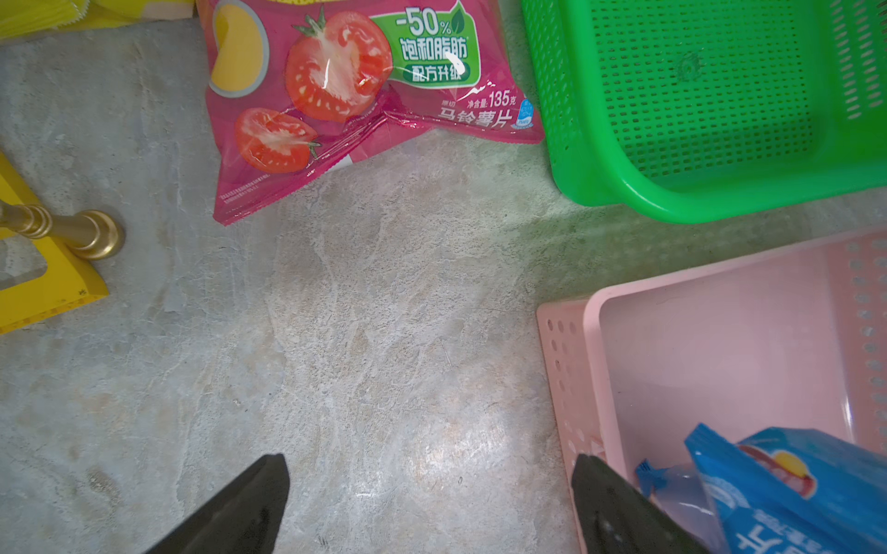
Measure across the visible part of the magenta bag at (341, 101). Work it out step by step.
Physical size: about 16.5 cm
Opposite edges: (209, 112), (517, 88)
Apparent size = sqrt((517 - 209)^2 + (112 - 88)^2) = 309 px
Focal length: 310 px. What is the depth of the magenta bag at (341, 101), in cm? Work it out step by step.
Depth = focal length * physical size / apparent size = 310 * 16.5 / 309 = 16.6 cm
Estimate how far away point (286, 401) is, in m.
0.224
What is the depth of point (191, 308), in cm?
21.6
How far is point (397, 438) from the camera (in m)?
0.236
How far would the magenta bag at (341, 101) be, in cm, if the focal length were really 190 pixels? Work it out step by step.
Depth = focal length * physical size / apparent size = 190 * 16.5 / 309 = 10.1 cm
